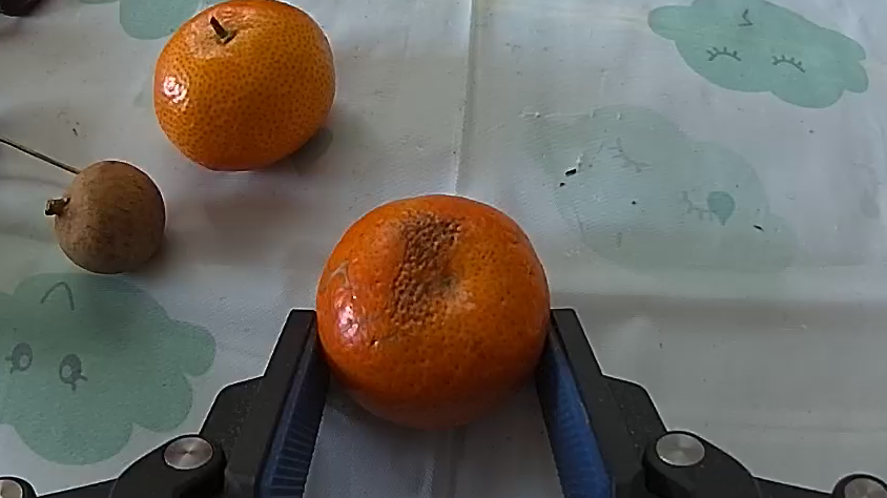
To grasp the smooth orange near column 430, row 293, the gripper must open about 1.6 inches.
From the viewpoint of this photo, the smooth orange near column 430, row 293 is 4.0 inches away.
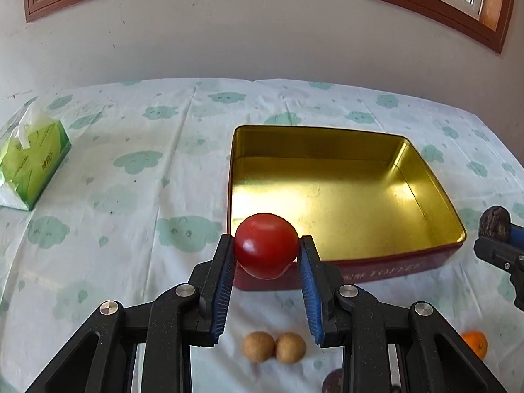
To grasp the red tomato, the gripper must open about 1.2 inches.
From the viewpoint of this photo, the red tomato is 4.3 inches away.
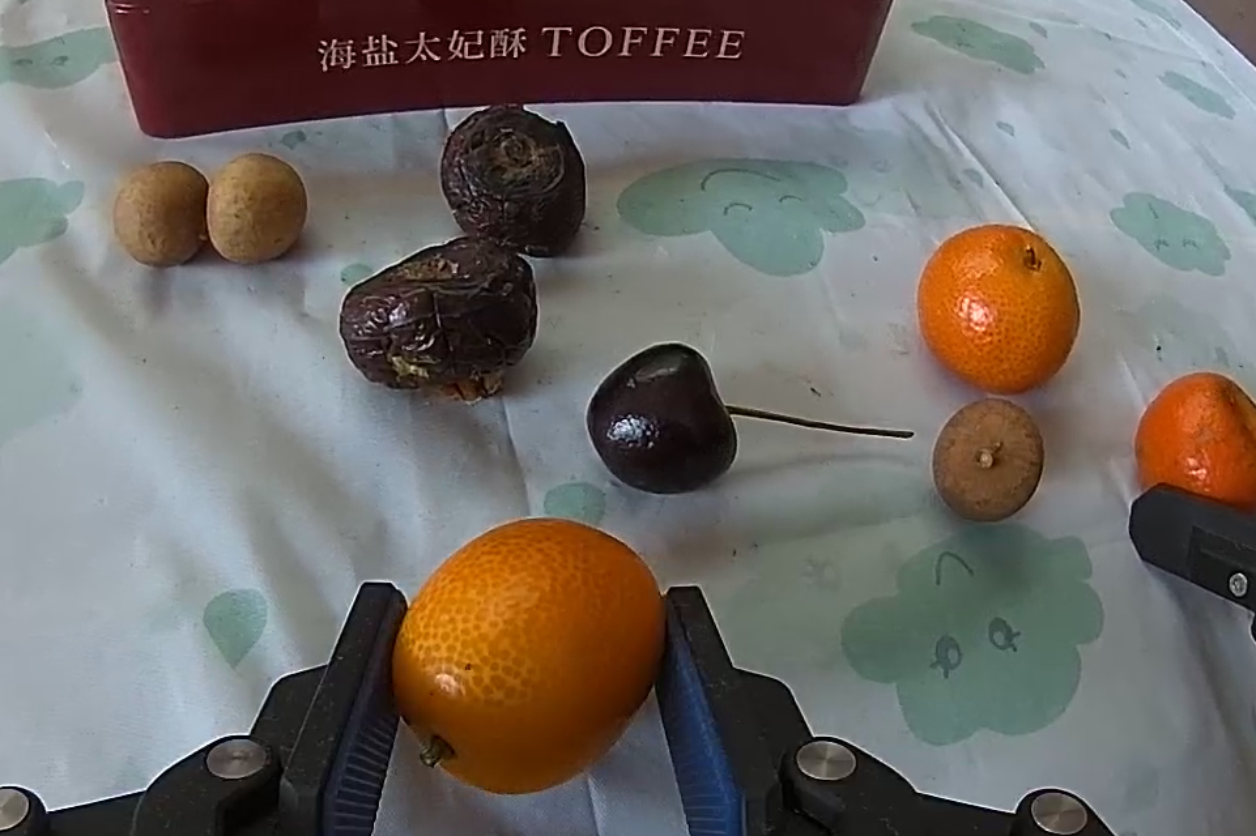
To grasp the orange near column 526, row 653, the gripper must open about 1.3 inches.
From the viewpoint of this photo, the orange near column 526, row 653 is 3.8 inches away.
